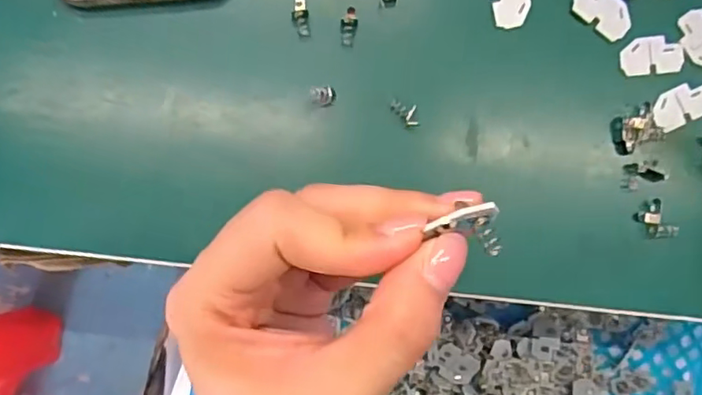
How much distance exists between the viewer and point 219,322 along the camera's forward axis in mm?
157

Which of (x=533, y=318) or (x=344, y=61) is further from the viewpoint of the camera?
(x=533, y=318)

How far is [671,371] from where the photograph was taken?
0.387 m

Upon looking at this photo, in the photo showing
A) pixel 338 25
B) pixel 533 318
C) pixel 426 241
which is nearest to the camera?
pixel 426 241

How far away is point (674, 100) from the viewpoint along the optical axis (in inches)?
10.21

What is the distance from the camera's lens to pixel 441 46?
0.259 m

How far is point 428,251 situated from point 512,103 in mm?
128

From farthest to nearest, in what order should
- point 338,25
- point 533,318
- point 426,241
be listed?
point 533,318, point 338,25, point 426,241

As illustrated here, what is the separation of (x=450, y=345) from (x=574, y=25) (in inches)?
7.84

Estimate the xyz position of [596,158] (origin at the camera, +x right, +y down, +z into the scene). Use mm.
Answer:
(105, -16, 257)

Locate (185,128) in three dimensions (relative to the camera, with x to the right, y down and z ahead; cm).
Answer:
(-7.2, -3.0, 25.1)

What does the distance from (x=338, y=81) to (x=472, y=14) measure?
6.4 centimetres

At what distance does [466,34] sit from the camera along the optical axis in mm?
259

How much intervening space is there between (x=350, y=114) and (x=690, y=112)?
14.5cm

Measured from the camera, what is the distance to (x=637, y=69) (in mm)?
261

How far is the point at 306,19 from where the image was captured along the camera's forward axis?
0.256 m

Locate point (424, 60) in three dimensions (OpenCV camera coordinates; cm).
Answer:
(3.1, -5.9, 25.9)

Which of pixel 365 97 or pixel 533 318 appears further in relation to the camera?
pixel 533 318

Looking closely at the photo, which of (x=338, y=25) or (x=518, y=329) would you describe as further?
(x=518, y=329)

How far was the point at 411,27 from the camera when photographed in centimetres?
25.8

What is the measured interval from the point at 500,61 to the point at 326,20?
77 millimetres

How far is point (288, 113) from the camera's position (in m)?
0.255
